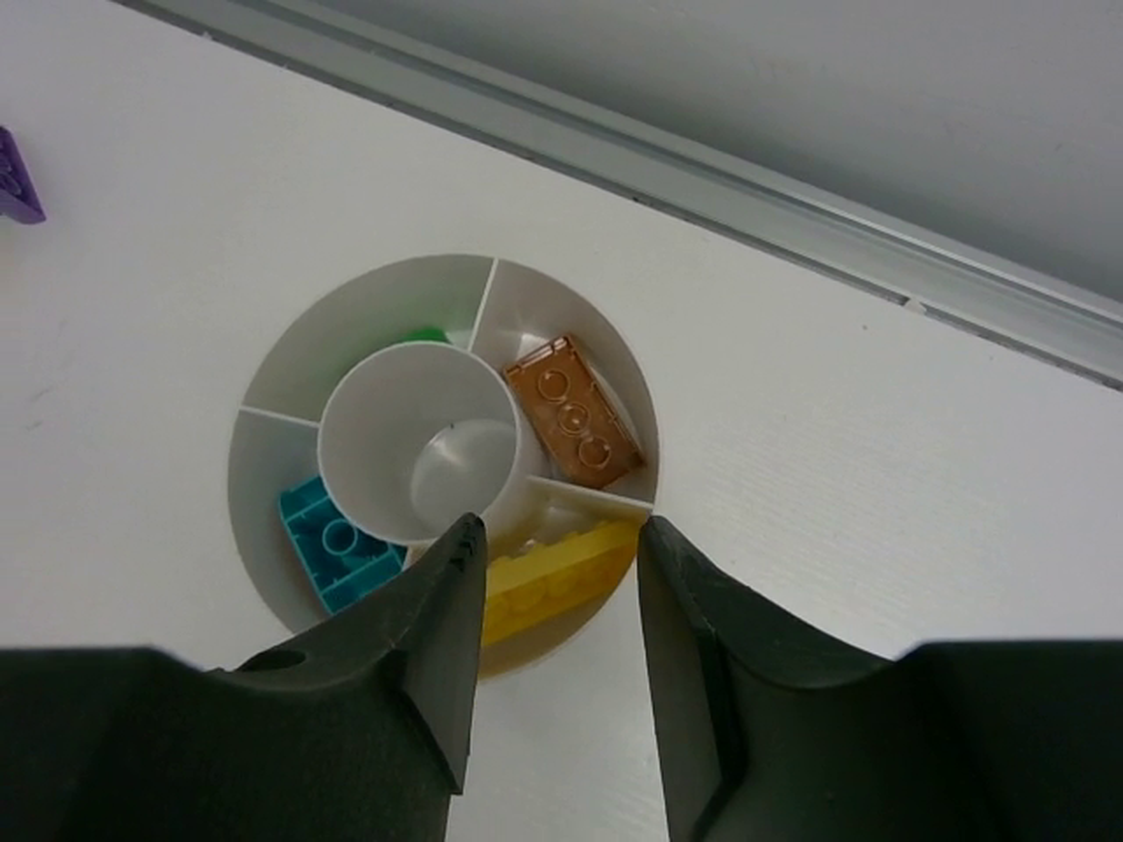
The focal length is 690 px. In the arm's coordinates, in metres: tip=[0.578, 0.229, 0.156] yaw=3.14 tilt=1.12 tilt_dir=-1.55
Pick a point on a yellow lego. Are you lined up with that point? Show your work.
Yellow lego: pixel (562, 572)
Spot straight below the gripper: (580, 566)
Error right in the image: about -0.006 m
Error up in the image: about -0.002 m
Image right, in the arm's axes = (cos(yaw), sin(yaw)) = (cos(3.14), sin(3.14)) = (-1.000, 0.002)
Image up, in the arm's axes = (-sin(yaw), cos(yaw)) = (-0.002, -1.000)
Move = error right * image right + error up * image up = -0.006 * (-1.000, 0.002) + (-0.002) * (-0.002, -1.000) = (0.006, 0.002) m
Goal = tip + move = (0.578, 0.229) + (0.006, 0.002) = (0.584, 0.231) m
Distance to move = sqrt(0.006^2 + 0.002^2) = 0.006 m
Lined up (within 0.02 m)? 0.006 < 0.02, so yes
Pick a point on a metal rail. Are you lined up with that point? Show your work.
Metal rail: pixel (702, 176)
Spot straight below the gripper: (580, 566)
Error right in the image: about 0.067 m
Error up in the image: about 0.212 m
Image right, in the arm's axes = (cos(yaw), sin(yaw)) = (cos(3.14), sin(3.14)) = (-1.000, 0.002)
Image up, in the arm's axes = (-sin(yaw), cos(yaw)) = (-0.002, -1.000)
Move = error right * image right + error up * image up = 0.067 * (-1.000, 0.002) + 0.212 * (-0.002, -1.000) = (-0.067, -0.212) m
Goal = tip + move = (0.578, 0.229) + (-0.067, -0.212) = (0.511, 0.017) m
Distance to move = sqrt((-0.067)^2 + (-0.212)^2) = 0.222 m
Lined up (within 0.02 m)? 0.222 >= 0.02, so no
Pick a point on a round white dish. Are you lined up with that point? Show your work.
Round white dish: pixel (243, 483)
Spot straight below the gripper: (580, 566)
Error right in the image: about -0.115 m
Error up in the image: about 0.029 m
Image right, in the arm's axes = (cos(yaw), sin(yaw)) = (cos(3.14), sin(3.14)) = (-1.000, 0.002)
Image up, in the arm's axes = (-sin(yaw), cos(yaw)) = (-0.002, -1.000)
Move = error right * image right + error up * image up = -0.115 * (-1.000, 0.002) + 0.029 * (-0.002, -1.000) = (0.115, -0.029) m
Goal = tip + move = (0.578, 0.229) + (0.115, -0.029) = (0.693, 0.200) m
Distance to move = sqrt(0.115^2 + (-0.029)^2) = 0.119 m
Lined up (within 0.02 m)? 0.119 >= 0.02, so no
